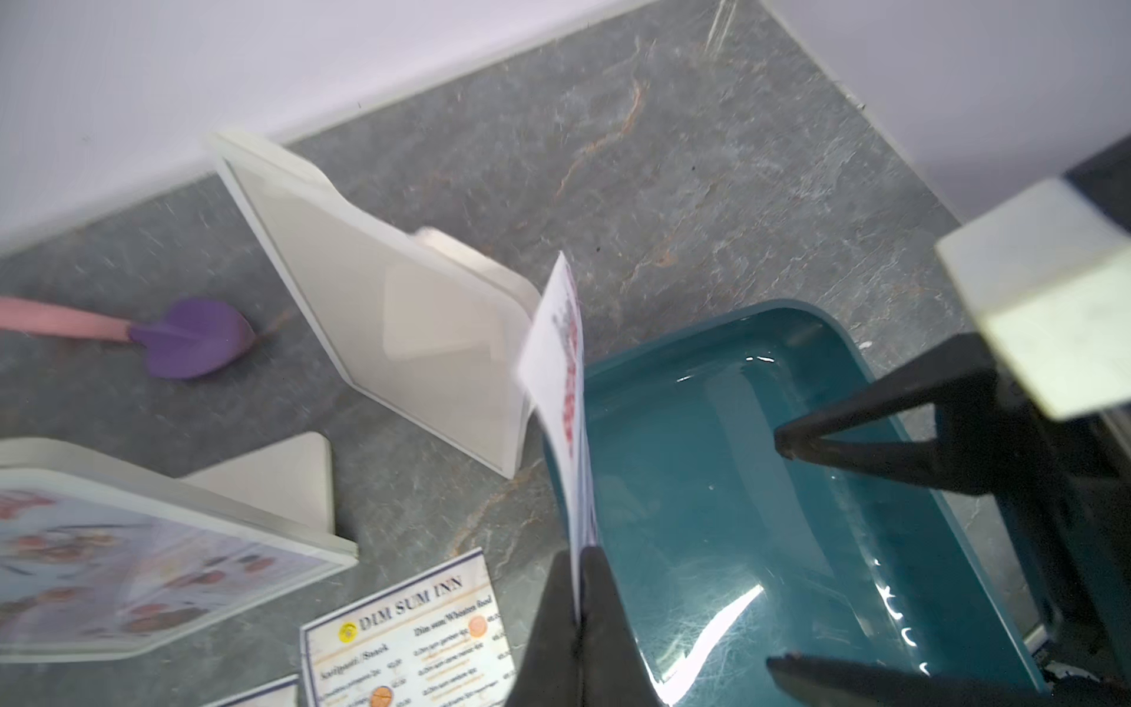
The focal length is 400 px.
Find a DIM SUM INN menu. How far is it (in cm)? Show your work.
Location: (414, 646)
Edge pixels: (304, 679), (501, 623)
Span in pixels = √((501 - 304)² + (679 - 623)²) = 205 px
True span ≈ 14.5 cm
Depth = focal length × true span / span in pixels = 400 × 14.5 / 205 = 28.3 cm
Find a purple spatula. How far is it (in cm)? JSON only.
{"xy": [202, 334], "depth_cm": 35.3}
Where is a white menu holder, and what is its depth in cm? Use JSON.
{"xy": [418, 313], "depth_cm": 20.0}
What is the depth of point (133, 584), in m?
0.210
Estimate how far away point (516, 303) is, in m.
0.158
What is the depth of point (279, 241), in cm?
21.1
